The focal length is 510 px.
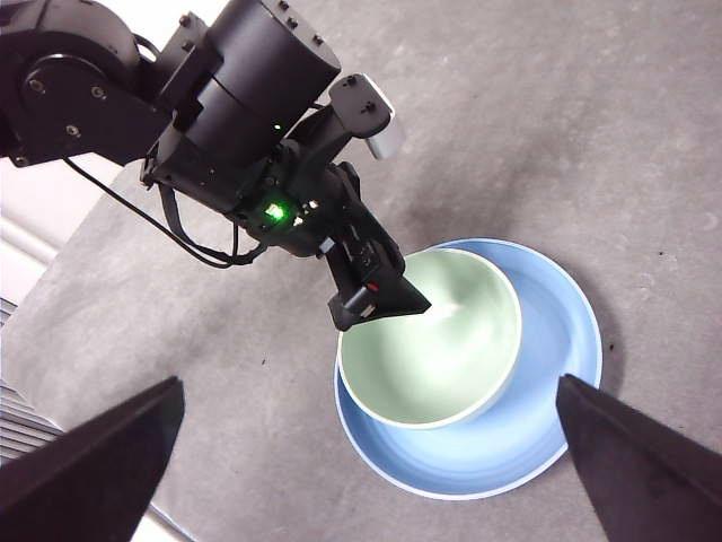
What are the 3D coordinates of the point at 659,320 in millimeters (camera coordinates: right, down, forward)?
(197, 34, 348)

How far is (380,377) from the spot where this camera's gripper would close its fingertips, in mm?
267

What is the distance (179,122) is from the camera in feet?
0.819

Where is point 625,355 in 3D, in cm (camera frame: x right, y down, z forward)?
(17.3, 5.8, 34.6)

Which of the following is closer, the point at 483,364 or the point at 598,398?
the point at 598,398

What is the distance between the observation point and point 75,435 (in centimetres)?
9.2

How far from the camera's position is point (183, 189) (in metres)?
0.272

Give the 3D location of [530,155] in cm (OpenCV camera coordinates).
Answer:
(14.9, -10.6, 47.2)

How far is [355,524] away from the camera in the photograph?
368 millimetres

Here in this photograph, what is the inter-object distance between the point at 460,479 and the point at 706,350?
0.178m

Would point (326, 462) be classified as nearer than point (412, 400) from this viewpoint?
No

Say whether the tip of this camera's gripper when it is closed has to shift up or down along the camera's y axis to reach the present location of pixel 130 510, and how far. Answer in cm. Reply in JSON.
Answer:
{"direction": "down", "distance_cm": 1.8}

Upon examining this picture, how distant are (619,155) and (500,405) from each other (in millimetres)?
236

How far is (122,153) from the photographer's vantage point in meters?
0.249

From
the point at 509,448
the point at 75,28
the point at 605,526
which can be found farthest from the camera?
the point at 509,448

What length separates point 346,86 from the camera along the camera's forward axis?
276mm

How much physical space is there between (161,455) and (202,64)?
7.13 inches

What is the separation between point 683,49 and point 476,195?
0.734ft

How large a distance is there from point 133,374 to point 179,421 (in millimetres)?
490

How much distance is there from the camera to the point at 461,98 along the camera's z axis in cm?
55.6

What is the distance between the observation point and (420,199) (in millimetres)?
506

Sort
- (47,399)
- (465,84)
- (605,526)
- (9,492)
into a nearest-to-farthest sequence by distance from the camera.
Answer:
(9,492)
(605,526)
(465,84)
(47,399)

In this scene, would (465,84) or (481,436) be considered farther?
(465,84)

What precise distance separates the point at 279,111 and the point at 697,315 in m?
0.297

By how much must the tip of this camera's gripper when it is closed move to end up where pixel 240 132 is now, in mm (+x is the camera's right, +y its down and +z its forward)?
(-64, -97, 127)

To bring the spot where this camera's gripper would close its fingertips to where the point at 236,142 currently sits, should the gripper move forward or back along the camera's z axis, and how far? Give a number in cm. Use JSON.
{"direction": "forward", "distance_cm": 13.1}

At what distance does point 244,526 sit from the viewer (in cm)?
40.5
